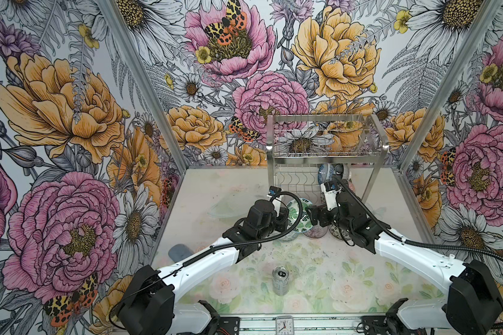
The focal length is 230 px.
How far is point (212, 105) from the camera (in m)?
0.99
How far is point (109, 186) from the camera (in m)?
0.73
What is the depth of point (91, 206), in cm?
66.7
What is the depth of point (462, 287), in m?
0.42
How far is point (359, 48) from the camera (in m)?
0.84
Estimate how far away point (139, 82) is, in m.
0.87
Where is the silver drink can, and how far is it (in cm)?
(280, 273), 72.8 cm
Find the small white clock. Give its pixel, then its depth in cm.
(284, 325), 74.3 cm
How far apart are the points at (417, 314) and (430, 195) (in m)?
0.65
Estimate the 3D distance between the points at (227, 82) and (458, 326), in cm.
101.7
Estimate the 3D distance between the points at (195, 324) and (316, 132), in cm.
89.1
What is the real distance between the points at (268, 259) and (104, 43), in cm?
90.3
